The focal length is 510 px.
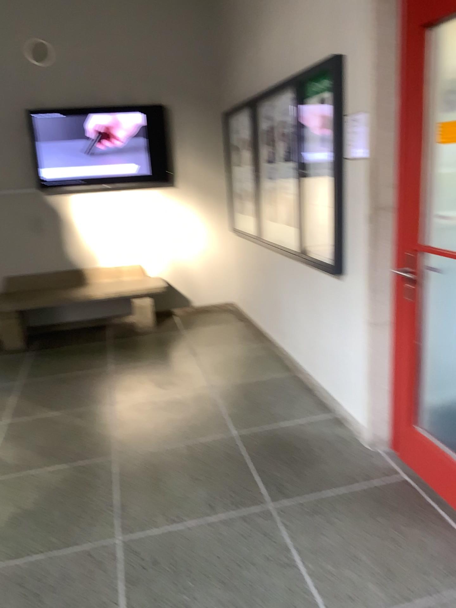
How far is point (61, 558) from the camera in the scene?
6.85 ft

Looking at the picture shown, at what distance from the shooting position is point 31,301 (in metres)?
4.69

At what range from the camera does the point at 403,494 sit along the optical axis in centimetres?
234

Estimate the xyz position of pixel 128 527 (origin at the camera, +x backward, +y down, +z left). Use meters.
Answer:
(-2.24, 0.99, 0.44)

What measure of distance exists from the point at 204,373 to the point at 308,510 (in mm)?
1754

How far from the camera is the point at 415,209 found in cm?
219

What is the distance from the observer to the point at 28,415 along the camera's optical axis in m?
3.36

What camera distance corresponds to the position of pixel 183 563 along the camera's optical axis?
2021 mm

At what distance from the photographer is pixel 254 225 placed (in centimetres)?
441

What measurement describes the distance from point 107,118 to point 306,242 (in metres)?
2.62

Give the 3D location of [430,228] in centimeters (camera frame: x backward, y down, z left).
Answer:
(-217, -32, -86)

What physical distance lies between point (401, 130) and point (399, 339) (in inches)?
37.1

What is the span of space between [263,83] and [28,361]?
2.99 metres

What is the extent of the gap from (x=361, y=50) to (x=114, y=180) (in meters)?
3.07

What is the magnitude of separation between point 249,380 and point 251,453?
997 millimetres

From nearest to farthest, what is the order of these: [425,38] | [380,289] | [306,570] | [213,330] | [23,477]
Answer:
1. [306,570]
2. [425,38]
3. [380,289]
4. [23,477]
5. [213,330]

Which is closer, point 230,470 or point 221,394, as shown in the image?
point 230,470

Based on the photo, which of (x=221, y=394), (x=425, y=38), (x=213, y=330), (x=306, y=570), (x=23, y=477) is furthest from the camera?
(x=213, y=330)

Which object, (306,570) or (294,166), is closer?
(306,570)

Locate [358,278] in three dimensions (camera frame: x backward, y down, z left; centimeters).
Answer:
(-269, -13, -69)

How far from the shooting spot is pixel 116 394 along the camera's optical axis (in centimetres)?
360

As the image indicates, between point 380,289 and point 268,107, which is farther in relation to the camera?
point 268,107

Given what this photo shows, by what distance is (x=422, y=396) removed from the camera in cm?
238
